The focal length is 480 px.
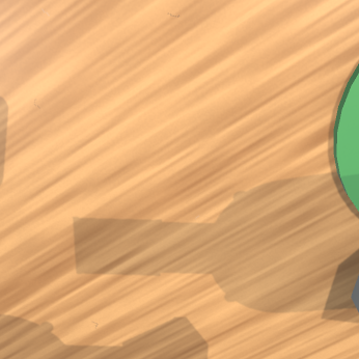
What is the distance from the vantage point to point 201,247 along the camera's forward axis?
0.625 feet

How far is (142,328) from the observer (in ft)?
0.682

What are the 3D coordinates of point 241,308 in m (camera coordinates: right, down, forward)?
(0.026, 0.054, 0.204)

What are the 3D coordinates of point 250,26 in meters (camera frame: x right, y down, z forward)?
(0.023, -0.050, 0.154)

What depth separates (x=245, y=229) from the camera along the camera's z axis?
0.614ft

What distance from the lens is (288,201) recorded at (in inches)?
7.16

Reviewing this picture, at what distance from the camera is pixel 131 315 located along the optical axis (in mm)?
205

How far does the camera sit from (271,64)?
159 mm

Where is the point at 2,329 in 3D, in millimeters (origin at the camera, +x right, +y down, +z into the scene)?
(-76, 65, 208)

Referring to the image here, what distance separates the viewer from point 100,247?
0.190 m

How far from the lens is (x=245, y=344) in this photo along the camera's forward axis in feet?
0.695

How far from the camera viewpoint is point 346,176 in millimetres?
173
